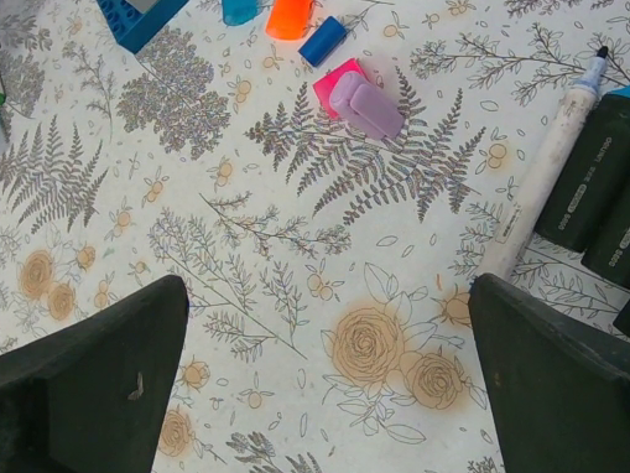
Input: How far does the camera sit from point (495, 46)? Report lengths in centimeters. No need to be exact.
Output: Maybe 29 cm.
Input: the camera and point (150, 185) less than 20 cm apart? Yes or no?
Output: No
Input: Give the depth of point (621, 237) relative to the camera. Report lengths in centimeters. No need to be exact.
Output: 23 cm from the camera.
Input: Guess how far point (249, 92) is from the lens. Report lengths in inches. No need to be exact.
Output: Maybe 14 in.
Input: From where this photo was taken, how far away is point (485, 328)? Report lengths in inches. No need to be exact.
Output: It's roughly 5 in from the lens.
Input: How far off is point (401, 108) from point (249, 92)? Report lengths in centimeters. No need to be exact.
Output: About 11 cm apart.
